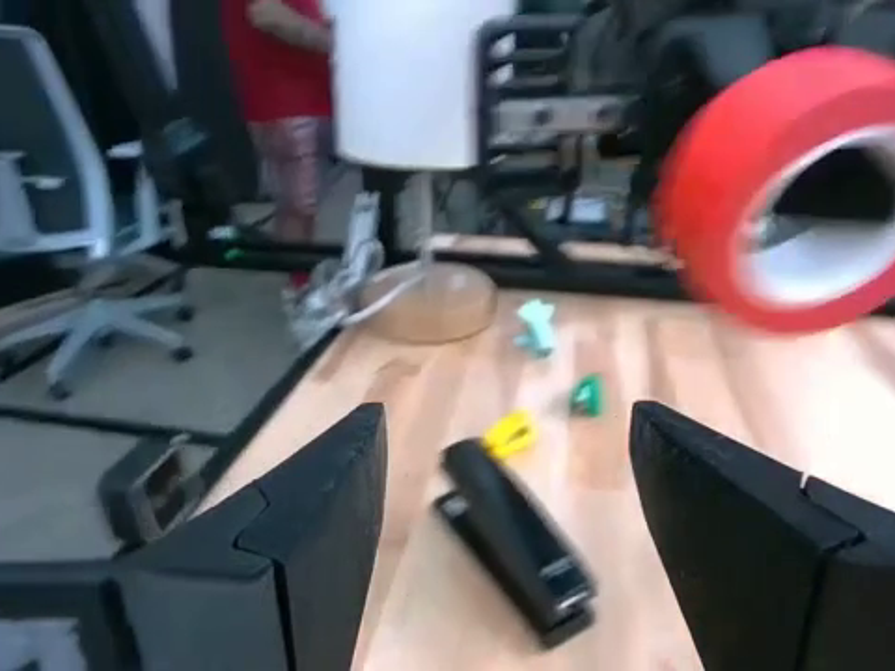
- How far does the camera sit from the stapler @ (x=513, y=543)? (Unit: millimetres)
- 314 millimetres
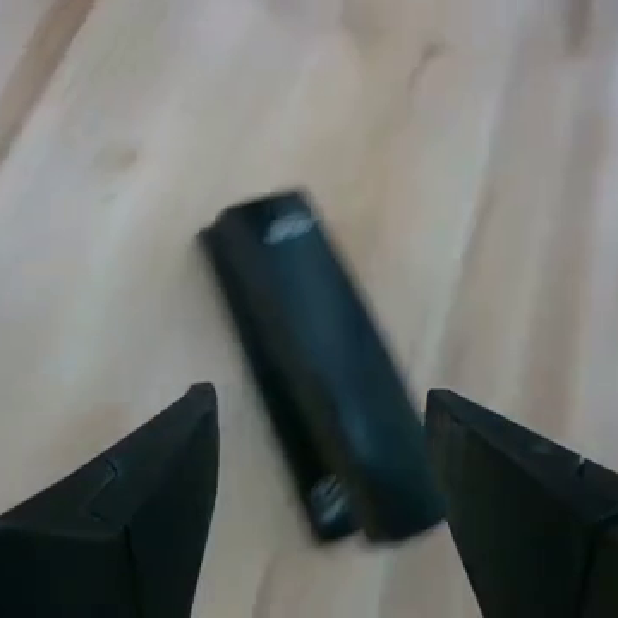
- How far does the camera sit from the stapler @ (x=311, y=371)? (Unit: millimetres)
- 154 millimetres
